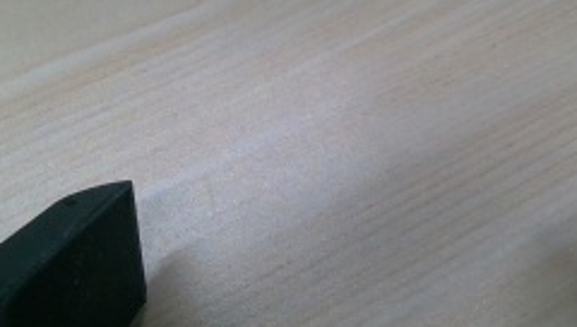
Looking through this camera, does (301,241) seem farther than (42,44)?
No

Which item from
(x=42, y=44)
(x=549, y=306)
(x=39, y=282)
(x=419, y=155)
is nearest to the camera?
(x=39, y=282)

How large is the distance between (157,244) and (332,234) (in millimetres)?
38

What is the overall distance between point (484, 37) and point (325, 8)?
45 millimetres

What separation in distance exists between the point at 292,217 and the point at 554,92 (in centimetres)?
7.5

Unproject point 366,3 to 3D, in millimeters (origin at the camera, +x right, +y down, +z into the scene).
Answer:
(23, -46, 148)

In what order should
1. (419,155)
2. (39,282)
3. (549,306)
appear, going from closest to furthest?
(39,282)
(549,306)
(419,155)

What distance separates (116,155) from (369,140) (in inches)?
2.36

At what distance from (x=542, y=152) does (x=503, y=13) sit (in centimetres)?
4.7

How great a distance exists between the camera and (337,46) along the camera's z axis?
0.462 feet

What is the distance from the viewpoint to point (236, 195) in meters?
0.119

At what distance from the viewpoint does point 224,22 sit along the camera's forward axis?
0.147 meters

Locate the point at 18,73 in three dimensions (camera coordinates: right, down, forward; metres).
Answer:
(-0.070, -0.023, 0.140)

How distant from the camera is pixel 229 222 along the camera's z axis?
0.380ft

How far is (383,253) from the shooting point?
110 mm

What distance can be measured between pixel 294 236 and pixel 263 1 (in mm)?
73

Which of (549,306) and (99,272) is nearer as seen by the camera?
(99,272)

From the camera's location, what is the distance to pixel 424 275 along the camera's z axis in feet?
0.351

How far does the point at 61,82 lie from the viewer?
5.43 inches

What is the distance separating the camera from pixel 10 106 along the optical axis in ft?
0.442

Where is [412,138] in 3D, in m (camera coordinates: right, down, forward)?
(0.030, -0.006, 0.125)

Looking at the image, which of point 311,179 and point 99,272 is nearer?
point 99,272

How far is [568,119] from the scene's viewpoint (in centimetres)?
12.5
